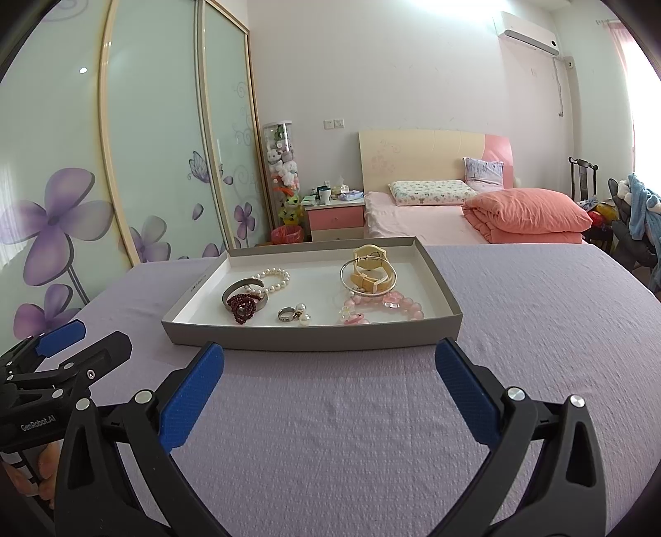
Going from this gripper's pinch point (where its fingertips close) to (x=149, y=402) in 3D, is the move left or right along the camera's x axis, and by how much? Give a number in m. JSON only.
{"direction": "left", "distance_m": 0.059}

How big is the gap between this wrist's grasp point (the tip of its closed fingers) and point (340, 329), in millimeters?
95

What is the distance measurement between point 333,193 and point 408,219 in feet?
2.689

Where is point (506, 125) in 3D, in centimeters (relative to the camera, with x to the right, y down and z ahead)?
(171.1, -138.4, 174.0)

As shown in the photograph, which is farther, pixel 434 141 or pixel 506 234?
pixel 434 141

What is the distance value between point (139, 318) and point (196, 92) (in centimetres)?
146.8

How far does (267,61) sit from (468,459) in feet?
8.696

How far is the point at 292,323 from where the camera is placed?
28.6 cm

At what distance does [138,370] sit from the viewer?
21.9 centimetres

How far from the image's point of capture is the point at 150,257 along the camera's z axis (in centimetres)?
89.7

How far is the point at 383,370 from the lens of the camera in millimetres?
213

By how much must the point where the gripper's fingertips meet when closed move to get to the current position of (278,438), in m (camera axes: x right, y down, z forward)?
(-0.040, 0.093, 0.031)

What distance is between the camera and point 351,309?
0.281 m

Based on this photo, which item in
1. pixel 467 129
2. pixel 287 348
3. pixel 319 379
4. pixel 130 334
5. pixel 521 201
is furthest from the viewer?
pixel 467 129

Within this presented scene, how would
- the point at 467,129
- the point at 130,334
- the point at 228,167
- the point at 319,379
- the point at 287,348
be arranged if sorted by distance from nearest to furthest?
1. the point at 319,379
2. the point at 287,348
3. the point at 130,334
4. the point at 228,167
5. the point at 467,129

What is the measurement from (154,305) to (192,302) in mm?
105

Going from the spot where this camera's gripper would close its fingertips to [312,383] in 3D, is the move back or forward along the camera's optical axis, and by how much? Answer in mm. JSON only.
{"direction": "forward", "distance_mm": 80}

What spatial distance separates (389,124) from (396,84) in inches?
15.93

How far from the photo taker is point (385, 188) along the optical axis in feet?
6.937

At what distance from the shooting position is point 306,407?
0.186 metres

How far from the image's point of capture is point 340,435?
160mm

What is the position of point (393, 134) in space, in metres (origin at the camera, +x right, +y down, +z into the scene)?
(0.543, -1.143, 1.910)

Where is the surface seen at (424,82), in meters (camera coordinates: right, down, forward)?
(0.831, -1.640, 1.699)

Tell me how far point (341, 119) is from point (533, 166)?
2.033 meters

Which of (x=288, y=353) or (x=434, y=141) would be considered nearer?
(x=288, y=353)

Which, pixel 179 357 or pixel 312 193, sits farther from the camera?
pixel 312 193

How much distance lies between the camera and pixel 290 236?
1977mm
